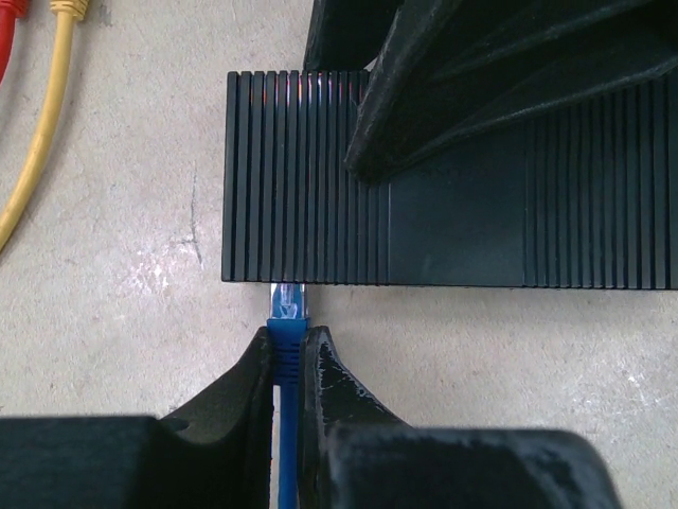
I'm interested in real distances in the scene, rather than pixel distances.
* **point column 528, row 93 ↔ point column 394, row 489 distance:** 110 mm
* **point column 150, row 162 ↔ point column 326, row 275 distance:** 90 mm
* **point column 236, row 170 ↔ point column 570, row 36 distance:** 93 mm
